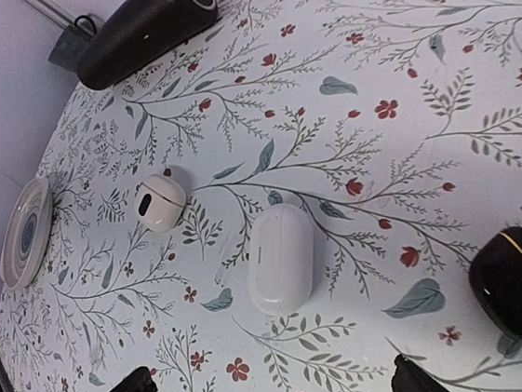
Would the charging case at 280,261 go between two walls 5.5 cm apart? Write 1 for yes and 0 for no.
1

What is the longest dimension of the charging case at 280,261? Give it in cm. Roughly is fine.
Around 6 cm, longest side.

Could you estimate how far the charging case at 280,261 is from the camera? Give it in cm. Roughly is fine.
About 18 cm.

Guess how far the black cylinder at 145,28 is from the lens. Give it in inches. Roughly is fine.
Close to 12 in.

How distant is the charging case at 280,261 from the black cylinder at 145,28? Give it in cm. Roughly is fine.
They're about 31 cm apart.

